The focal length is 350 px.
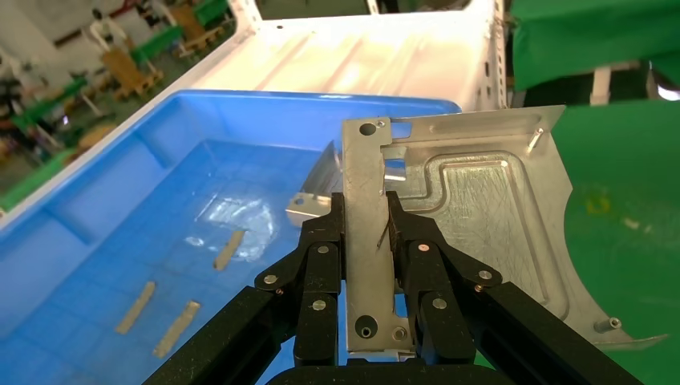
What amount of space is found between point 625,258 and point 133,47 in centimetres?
452.0

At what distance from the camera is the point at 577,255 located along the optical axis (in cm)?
48.7

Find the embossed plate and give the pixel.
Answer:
(482, 208)

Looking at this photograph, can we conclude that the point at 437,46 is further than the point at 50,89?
No

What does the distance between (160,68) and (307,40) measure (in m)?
3.88

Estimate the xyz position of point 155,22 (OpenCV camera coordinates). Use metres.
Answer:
(-2.051, -1.931, 3.831)

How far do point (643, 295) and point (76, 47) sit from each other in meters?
4.85

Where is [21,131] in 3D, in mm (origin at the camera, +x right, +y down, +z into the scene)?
(-2995, -610, 3240)

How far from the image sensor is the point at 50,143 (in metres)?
3.37

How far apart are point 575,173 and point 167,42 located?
433.0 cm

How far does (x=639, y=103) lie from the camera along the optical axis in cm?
63.5

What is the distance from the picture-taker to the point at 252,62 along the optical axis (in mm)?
654

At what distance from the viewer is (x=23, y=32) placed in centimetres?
338.8

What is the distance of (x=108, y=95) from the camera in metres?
3.67

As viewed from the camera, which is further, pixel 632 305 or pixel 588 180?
pixel 588 180

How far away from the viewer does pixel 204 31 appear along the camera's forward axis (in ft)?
13.06

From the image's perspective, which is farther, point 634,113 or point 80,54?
point 80,54

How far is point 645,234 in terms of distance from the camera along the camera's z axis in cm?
47.2
